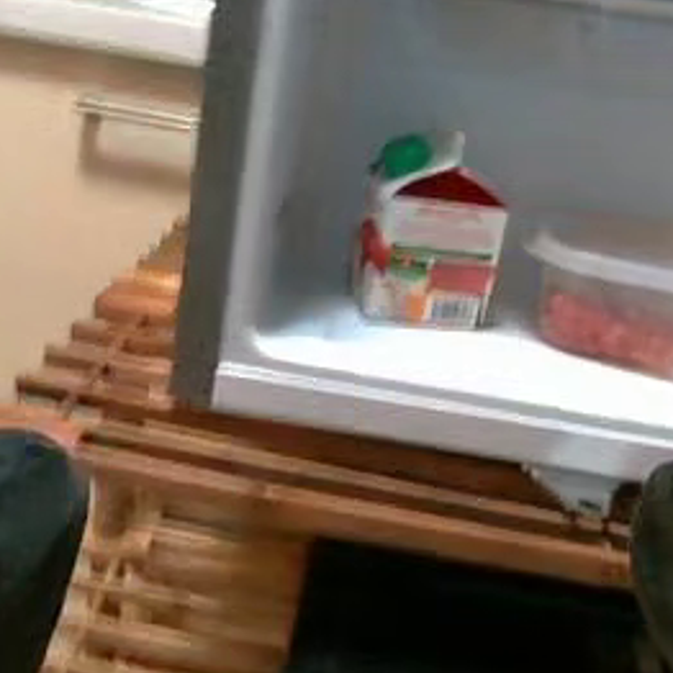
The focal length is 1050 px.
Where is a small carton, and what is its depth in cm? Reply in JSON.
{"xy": [435, 227], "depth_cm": 56.9}
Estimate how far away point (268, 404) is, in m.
0.53
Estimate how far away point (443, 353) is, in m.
0.56
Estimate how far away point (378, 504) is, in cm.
50.2
